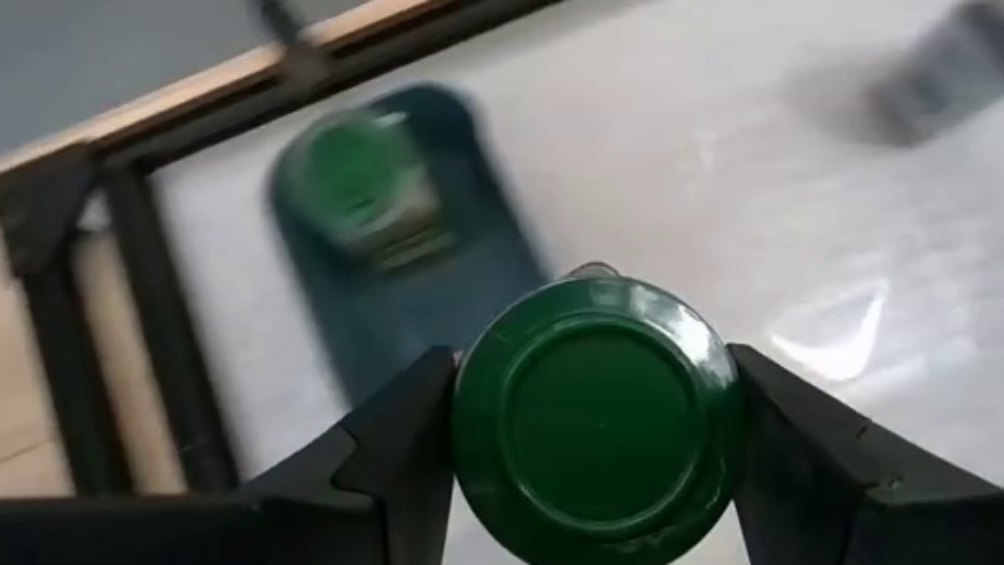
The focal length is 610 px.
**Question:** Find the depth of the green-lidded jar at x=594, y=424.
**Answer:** It's about 8.6 centimetres away.

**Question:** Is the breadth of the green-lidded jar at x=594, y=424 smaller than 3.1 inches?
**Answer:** yep

